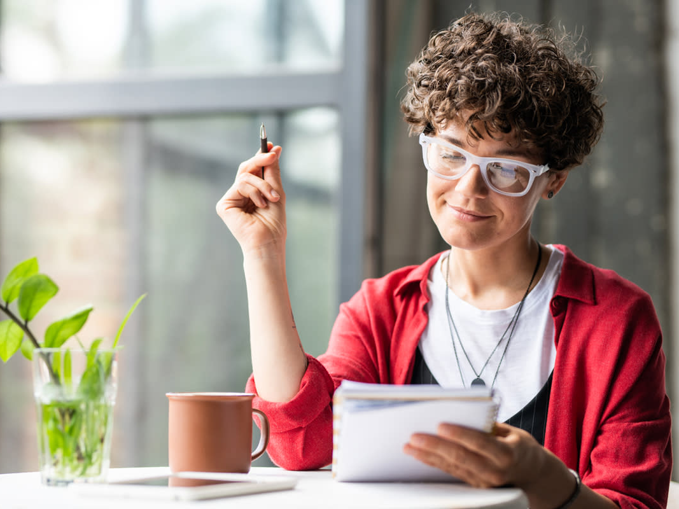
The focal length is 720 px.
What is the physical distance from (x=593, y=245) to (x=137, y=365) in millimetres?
1611

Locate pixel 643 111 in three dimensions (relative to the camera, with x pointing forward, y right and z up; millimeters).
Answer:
(2377, 1003, 472)

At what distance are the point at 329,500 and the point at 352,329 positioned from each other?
0.70 metres

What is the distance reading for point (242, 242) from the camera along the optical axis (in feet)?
3.86

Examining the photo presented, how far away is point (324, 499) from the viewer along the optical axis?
0.77m

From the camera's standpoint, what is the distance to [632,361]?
1217 millimetres

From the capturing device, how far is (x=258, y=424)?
1.05 meters

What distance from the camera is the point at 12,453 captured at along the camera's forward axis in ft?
8.44

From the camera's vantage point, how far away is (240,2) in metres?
2.50

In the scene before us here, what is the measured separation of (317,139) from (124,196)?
2.41ft

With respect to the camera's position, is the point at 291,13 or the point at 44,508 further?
the point at 291,13

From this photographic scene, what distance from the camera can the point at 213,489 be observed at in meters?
0.77

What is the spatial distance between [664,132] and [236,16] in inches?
58.9

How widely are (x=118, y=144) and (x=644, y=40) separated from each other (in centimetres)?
184

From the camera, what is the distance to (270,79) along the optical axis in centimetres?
239

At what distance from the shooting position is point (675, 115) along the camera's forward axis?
235 cm

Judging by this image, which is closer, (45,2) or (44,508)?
(44,508)

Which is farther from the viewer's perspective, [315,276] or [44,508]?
[315,276]

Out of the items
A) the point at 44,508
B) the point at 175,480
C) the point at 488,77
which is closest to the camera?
the point at 44,508

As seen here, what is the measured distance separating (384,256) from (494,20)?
1.06m

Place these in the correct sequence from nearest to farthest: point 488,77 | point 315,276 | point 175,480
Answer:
point 175,480
point 488,77
point 315,276

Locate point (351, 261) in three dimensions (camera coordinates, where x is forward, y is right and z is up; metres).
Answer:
(2.30, 0.04, -0.02)

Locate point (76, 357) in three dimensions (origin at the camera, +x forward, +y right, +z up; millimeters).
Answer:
(814, -298, -117)
